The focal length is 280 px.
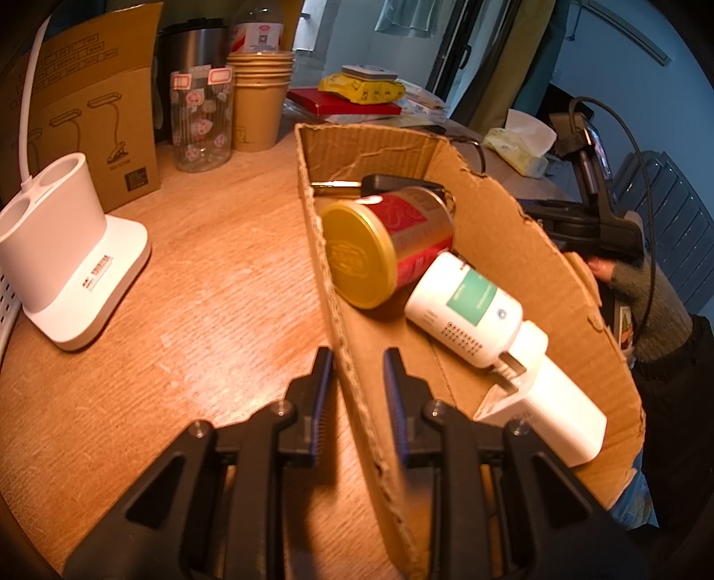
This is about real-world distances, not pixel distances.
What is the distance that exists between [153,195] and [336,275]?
0.19 m

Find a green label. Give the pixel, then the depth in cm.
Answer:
(473, 308), 12.1 cm

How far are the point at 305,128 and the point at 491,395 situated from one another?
20.5 cm

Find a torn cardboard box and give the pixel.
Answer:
(352, 357)

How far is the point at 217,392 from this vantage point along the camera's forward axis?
11.0cm

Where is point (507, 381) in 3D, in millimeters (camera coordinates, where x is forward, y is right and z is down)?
(116, 76, 47)

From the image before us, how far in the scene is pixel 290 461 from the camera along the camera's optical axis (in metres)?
0.07

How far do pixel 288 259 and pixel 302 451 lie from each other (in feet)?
0.42

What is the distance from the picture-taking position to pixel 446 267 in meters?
0.13

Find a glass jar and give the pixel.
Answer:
[201,121]

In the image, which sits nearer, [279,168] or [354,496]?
[354,496]

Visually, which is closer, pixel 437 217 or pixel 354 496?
pixel 354 496

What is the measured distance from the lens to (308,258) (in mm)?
176

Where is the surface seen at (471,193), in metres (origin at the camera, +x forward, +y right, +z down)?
(0.181, 0.085, -0.069)

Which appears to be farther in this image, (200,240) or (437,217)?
(200,240)

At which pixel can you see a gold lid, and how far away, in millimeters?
(384, 250), 117 millimeters

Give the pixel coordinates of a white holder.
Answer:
[66,258]

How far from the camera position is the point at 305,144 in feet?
0.58

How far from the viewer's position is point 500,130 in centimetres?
43.8

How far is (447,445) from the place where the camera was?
6.2 cm

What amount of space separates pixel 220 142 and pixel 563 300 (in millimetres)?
297

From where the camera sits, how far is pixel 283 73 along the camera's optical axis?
0.20m

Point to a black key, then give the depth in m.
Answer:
(392, 183), 0.189 m
